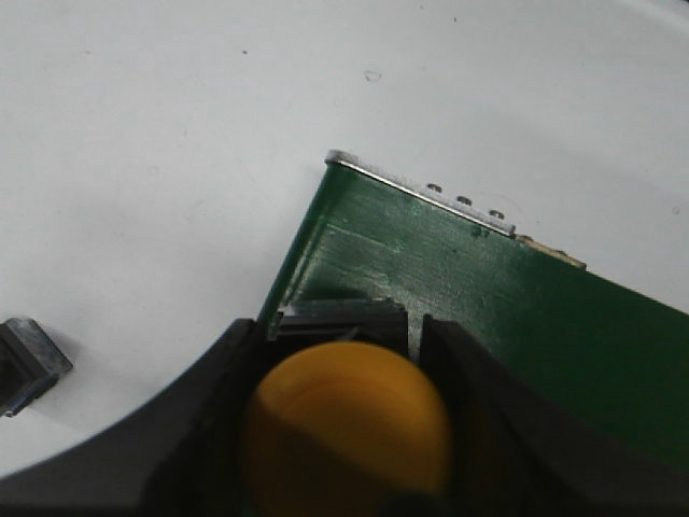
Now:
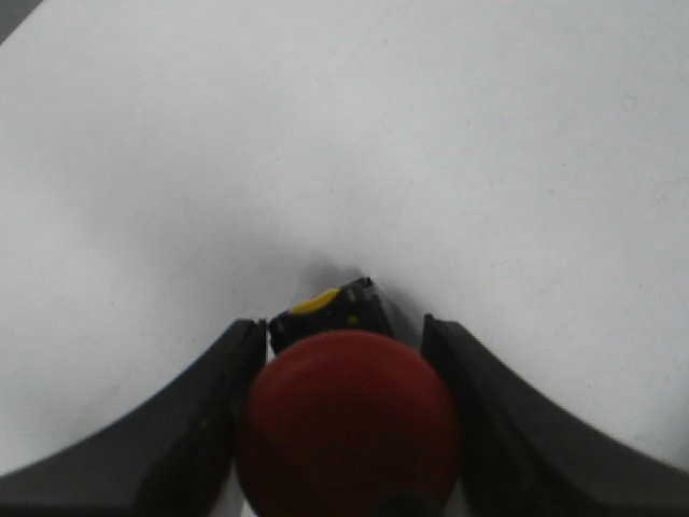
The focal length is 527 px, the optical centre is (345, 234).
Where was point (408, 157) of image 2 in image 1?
[28, 245]
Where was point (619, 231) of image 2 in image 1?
[169, 245]
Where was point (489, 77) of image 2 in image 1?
[62, 183]
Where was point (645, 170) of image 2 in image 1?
[173, 205]
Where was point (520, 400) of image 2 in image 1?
on the gripper
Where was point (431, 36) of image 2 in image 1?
[21, 172]
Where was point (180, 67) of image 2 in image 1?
out of view
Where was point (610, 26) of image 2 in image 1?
[126, 131]
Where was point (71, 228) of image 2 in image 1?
out of view
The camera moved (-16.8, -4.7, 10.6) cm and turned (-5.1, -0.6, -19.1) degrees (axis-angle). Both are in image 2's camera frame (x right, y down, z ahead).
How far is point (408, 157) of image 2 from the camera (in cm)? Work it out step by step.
In image 1: (28, 245)
Lens distortion: small
Without the rotation = (28, 245) rotated by (5.1, 0.6, 19.1) degrees = (54, 95)
Parallax in x = 54 - 408 = -354 px
Pixels from centre = 54 - 345 = -291 px
Depth = (focal length * move right - pixels from centre * move ahead) / parallax = (527 * (-16.8) - (-291) * 10.6) / (-354) = (-8853.6 - (-3084.6)) / (-354) = -5769 / (-354) = 16.3 cm
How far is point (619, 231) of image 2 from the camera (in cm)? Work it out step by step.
In image 1: (169, 245)
Lens distortion: small
Without the rotation = (169, 245) rotated by (5.1, 0.6, 19.1) degrees = (188, 141)
Parallax in x = 188 - 619 = -431 px
Pixels from centre = 188 - 345 = -157 px
Depth = (focal length * move right - pixels from centre * move ahead) / parallax = (527 * (-16.8) - (-157) * 10.6) / (-431) = (-8853.6 - (-1664.2)) / (-431) = -7189.4 / (-431) = 16.7 cm
